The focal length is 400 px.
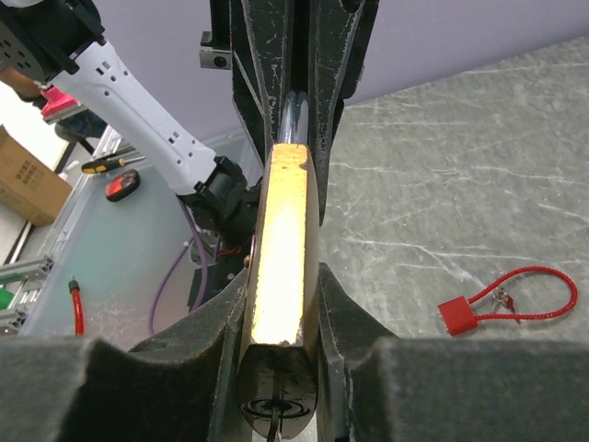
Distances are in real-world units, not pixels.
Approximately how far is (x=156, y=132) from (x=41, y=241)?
2.569 metres

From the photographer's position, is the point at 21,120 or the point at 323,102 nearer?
the point at 323,102

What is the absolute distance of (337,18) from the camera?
138 mm

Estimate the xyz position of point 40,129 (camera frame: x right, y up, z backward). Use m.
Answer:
(-1.847, 0.665, -2.916)

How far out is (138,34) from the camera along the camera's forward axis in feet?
2.285

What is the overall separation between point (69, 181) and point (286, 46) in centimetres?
311.8

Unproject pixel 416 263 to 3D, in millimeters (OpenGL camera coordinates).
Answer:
(154, -54, -499)

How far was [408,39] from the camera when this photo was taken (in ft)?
2.182

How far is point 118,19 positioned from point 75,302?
19.30 inches

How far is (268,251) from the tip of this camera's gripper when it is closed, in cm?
4.9

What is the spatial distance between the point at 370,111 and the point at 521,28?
27.4cm

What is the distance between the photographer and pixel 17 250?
2.564 m

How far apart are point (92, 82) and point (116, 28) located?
1.105 feet

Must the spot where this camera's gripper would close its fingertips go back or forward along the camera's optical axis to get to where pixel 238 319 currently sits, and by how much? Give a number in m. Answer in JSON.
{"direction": "back", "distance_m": 0.054}

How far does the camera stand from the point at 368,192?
23.75 inches

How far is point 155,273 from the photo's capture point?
2.242ft

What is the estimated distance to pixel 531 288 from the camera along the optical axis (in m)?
0.424

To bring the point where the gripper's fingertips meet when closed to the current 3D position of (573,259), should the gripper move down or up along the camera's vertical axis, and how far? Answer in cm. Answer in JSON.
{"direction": "down", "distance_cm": 2.4}

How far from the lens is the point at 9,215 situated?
2.592 meters

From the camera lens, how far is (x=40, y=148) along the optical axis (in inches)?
113.94

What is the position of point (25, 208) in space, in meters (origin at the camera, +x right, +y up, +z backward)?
(-1.709, 0.079, -2.555)

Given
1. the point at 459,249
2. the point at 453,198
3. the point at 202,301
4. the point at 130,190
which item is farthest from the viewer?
the point at 130,190

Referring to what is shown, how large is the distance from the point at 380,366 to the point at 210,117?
33.58 inches

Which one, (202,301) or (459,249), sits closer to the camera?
(459,249)

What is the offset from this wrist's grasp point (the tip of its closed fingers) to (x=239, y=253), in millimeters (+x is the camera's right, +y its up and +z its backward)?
(-82, -33, -473)

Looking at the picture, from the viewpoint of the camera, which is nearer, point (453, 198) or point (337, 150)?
point (453, 198)

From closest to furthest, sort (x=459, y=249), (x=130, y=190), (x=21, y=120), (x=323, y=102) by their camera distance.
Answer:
(x=323, y=102) → (x=459, y=249) → (x=130, y=190) → (x=21, y=120)
